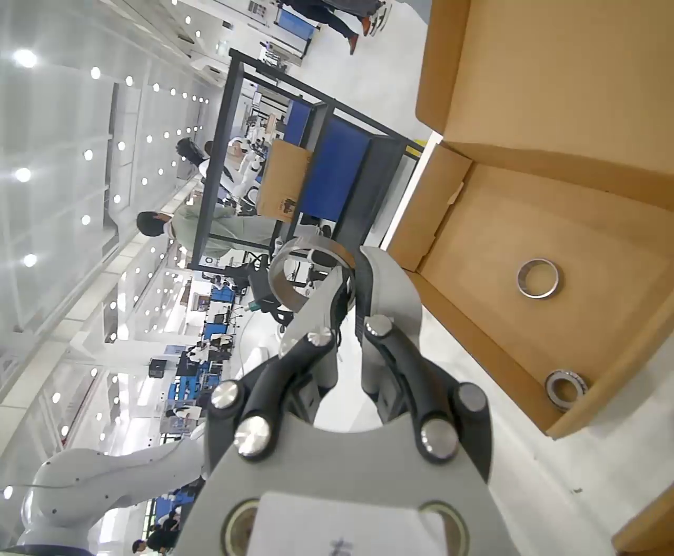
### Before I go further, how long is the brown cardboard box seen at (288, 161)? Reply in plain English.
Estimated 0.311 meters.

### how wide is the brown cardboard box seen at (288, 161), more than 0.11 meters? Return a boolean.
true

